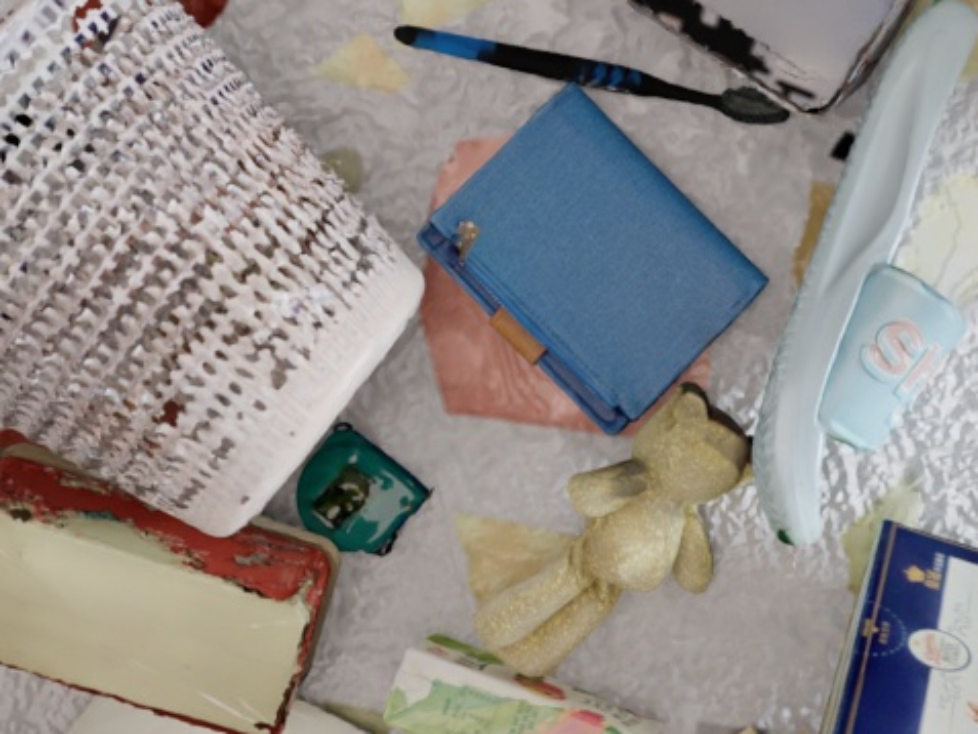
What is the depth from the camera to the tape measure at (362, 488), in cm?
89.6
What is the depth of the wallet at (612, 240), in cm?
86.3
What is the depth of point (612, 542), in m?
0.830
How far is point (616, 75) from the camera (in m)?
0.857
